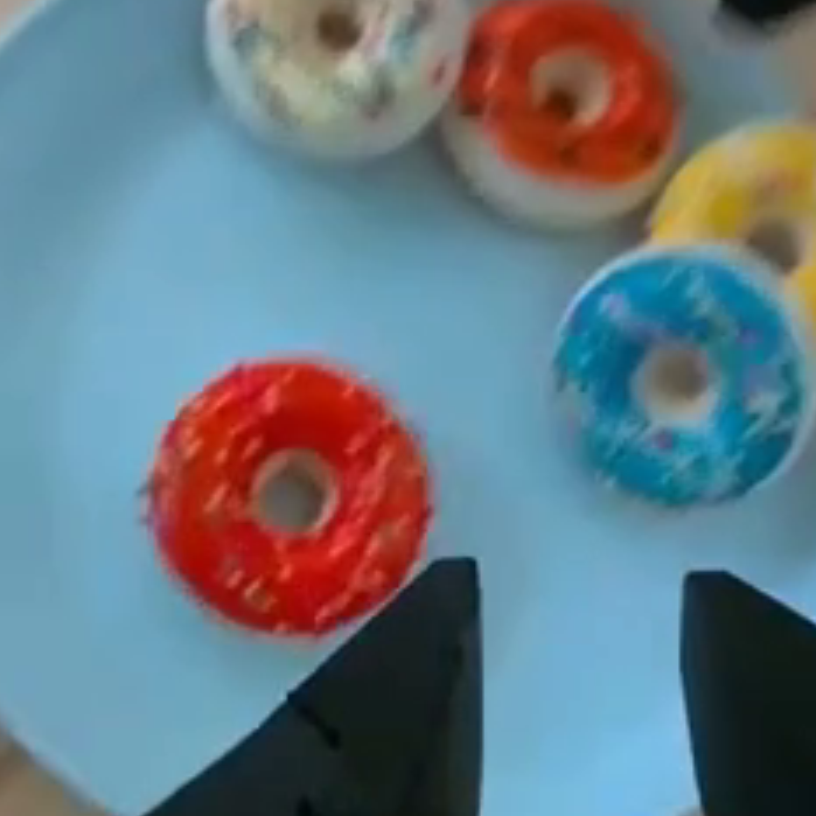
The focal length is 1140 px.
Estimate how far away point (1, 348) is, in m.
0.203
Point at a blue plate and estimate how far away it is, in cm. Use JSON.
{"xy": [127, 250], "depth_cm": 21.5}
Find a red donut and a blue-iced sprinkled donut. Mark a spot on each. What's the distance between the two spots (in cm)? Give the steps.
Red donut: pixel (285, 439), depth ≈ 19.5 cm
Blue-iced sprinkled donut: pixel (688, 358), depth ≈ 21.0 cm
Gap in the image plane ≈ 7.3 cm
Depth gap = 21.0 - 19.5 = 1.5 cm
Distance = √(gap in the image plane² + depth gap²) = √(7.3² + 1.5²) = 7.5 cm
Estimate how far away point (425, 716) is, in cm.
7.3
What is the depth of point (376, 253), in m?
0.224
